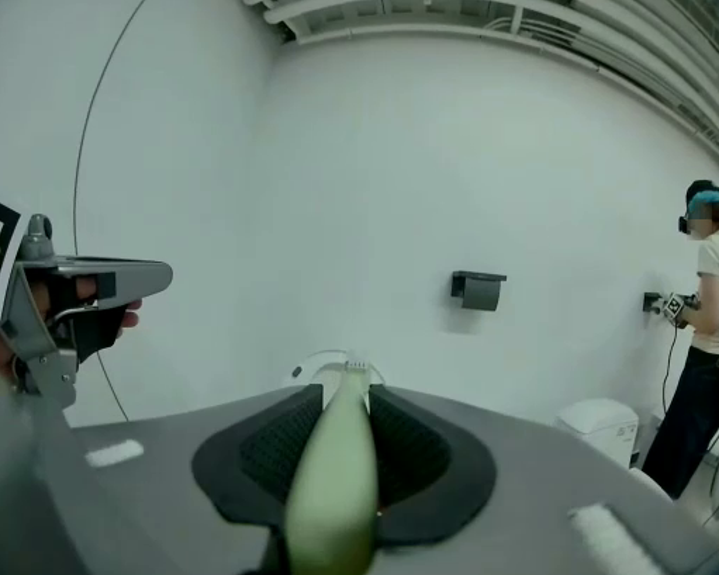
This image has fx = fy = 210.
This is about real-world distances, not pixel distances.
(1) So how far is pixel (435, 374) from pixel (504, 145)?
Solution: 40.0 in.
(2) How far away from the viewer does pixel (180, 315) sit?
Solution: 26.6 in.
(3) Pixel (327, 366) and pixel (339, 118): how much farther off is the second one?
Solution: 11.1 in.
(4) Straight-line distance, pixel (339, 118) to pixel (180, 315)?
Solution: 44.5 in.
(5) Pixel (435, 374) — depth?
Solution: 31.1 in.
